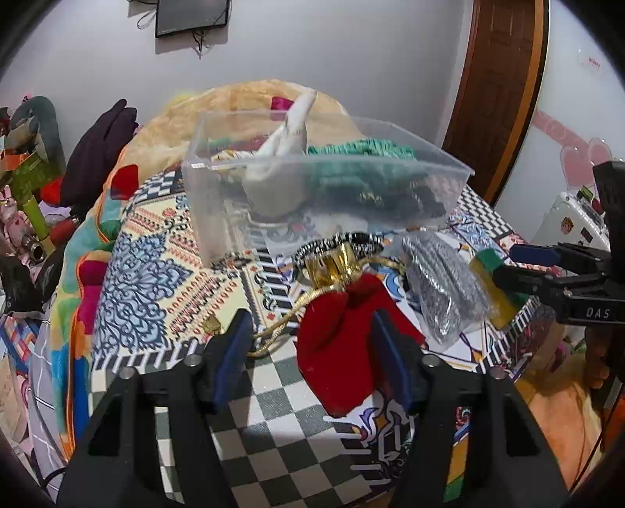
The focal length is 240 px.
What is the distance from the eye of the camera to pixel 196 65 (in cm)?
91.3

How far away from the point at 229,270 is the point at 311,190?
7.9cm

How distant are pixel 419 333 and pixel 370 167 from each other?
0.377ft

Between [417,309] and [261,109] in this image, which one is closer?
[417,309]

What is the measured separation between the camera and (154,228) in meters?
0.182

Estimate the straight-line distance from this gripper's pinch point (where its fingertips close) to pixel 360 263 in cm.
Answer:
4.2

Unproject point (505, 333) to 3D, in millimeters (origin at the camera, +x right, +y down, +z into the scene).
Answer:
(158, 67, 142)

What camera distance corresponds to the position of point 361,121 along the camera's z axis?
284 millimetres

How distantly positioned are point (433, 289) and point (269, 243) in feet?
0.397

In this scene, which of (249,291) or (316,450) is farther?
(249,291)

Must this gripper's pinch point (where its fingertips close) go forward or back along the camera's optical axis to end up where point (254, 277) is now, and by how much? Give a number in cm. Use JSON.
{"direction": "forward", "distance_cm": 3.1}

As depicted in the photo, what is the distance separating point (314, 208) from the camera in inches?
6.58

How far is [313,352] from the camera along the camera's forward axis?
0.382 feet

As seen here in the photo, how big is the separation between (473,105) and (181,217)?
2278mm

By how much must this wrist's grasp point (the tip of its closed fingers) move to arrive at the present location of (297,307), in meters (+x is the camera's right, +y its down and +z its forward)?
(-0.009, -0.003, 0.005)

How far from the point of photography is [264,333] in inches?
5.01

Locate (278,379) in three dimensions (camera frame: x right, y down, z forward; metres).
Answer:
(-0.018, 0.066, 0.112)

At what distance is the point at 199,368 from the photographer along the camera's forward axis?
0.227 ft

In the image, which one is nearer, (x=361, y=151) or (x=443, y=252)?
(x=443, y=252)

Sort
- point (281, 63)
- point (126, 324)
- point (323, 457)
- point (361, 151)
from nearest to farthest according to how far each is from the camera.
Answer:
point (323, 457) < point (126, 324) < point (361, 151) < point (281, 63)

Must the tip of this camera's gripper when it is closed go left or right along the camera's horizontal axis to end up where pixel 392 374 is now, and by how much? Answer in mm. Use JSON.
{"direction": "right", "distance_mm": 32}

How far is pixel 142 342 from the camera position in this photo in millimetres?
110

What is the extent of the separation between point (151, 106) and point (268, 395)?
61.11 inches

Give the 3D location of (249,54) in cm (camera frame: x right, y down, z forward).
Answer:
(-36.0, -112.6, 99.1)

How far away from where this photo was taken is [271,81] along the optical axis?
1.990ft

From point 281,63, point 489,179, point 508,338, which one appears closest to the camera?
point 508,338

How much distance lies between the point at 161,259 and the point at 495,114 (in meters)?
2.192
